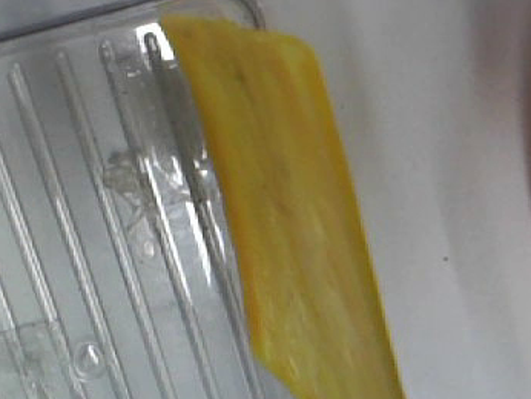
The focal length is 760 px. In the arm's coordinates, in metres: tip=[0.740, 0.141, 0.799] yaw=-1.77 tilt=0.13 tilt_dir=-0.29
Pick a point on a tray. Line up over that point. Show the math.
Tray: pixel (5, 115)
Where the gripper would land: (255, 201)
Gap right in the image ≈ -0.059 m
Gap up in the image ≈ 0.016 m
Image right, in the arm's axes = (cos(yaw), sin(yaw)) = (cos(-1.77), sin(-1.77)) = (-0.198, -0.980)
Image up, in the arm's axes = (-sin(yaw), cos(yaw)) = (0.980, -0.198)
Move = gap right × image right + gap up × image up = -0.059 × (-0.198, -0.980) + 0.016 × (0.980, -0.198) = (0.027, 0.055) m
Goal = tip + move = (0.740, 0.141) + (0.027, 0.055) = (0.767, 0.196) m
Length of the move = √(0.027² + 0.055²) = 0.061 m
Lined up before the move (within 0.02 m)? 0.061 ≥ 0.02, so no
